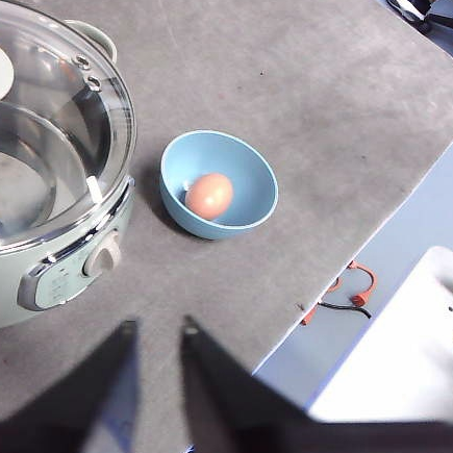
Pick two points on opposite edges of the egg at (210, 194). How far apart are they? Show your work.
True size ≈ 4.2 cm
Opposite edges: (193, 182), (228, 208)
Size in pixels = √((228 − 193)² + (208 − 182)²) = 44 px
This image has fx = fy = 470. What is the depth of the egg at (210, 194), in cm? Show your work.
Depth = focal length × true size ÷ size in pixels = 470 × 4.2 ÷ 44 = 44.9 cm
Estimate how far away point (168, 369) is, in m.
0.400
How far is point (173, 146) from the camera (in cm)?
46.1
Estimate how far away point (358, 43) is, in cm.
73.7
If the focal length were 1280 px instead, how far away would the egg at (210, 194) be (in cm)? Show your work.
Depth = focal length × true size ÷ size in pixels = 1280 × 4.2 ÷ 44 = 122.2 cm
